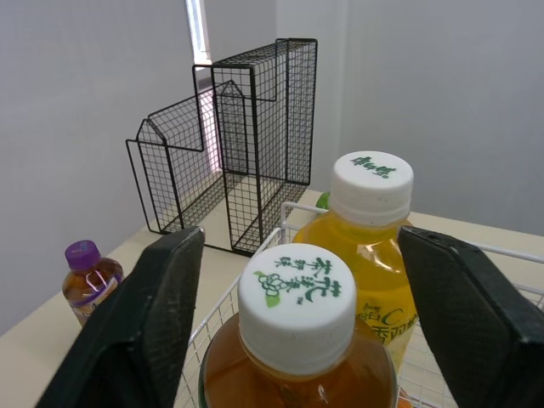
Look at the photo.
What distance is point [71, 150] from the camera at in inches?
Approximately 24.6 inches.
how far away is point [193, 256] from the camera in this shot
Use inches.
Approximately 3.6 inches.
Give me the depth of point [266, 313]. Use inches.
Approximately 2.9 inches.
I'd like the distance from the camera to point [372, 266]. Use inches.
Approximately 5.2 inches.
